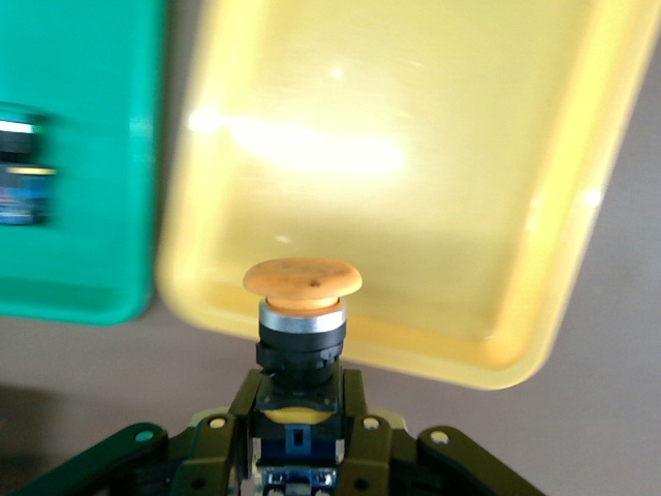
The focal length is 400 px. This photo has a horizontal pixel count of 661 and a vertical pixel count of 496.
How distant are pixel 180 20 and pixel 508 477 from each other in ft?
0.991

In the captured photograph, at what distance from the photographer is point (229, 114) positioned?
258 mm

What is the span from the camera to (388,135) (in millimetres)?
276

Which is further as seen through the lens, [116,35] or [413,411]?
[413,411]

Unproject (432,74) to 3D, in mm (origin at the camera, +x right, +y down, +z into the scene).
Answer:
(67, -118, 270)

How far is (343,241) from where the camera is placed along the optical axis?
0.939 feet

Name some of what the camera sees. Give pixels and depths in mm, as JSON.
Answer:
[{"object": "round orange-yellow cap", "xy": [302, 282], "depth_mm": 133}]

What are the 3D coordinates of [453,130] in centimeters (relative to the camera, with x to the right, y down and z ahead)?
(8.3, -8.2, 27.5)

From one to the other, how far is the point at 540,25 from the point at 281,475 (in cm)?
30.4

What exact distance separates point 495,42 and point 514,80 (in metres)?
0.028

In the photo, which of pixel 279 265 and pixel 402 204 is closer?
pixel 279 265

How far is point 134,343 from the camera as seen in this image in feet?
0.978

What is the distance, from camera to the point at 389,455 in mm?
103

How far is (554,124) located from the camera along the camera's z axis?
275mm

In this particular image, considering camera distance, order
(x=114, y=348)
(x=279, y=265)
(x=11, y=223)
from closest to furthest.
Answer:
(x=279, y=265) → (x=11, y=223) → (x=114, y=348)

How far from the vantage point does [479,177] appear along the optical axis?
0.281 meters

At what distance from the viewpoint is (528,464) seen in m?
0.315
